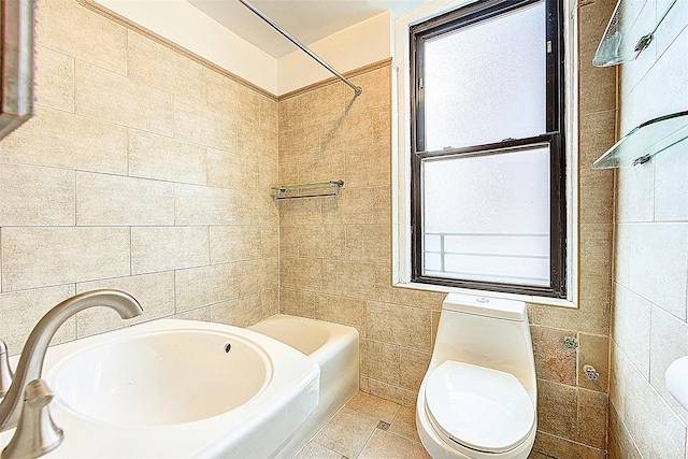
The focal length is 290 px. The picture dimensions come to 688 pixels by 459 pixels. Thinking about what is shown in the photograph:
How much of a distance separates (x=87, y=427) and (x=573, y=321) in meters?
1.82

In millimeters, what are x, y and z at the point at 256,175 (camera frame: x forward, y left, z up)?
(2168, 657, 403)

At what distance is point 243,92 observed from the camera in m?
2.07

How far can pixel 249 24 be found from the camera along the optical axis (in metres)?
1.92

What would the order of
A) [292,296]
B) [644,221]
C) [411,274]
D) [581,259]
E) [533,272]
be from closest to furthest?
1. [644,221]
2. [581,259]
3. [533,272]
4. [411,274]
5. [292,296]

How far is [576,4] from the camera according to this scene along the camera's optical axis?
1386 millimetres

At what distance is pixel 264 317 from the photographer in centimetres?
224

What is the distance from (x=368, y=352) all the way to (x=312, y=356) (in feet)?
1.58

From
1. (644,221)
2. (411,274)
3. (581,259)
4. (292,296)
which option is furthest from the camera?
(292,296)

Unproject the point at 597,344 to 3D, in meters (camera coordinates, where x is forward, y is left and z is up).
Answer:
(1.33, -1.17, -0.53)

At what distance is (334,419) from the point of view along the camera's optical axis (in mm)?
1744

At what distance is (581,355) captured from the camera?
1.37m

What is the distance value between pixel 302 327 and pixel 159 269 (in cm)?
103

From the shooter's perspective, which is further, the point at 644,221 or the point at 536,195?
the point at 536,195

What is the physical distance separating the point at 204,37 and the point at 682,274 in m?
2.46

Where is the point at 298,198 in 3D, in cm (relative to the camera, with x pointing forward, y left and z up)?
(221, 35, 24)

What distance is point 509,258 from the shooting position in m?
1.69

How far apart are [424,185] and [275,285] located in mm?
1381

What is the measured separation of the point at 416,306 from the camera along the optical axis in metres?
1.77

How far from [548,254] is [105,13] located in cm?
255

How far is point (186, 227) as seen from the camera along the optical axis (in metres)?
1.72

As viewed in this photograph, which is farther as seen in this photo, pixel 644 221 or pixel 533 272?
pixel 533 272

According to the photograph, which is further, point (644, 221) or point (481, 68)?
point (481, 68)
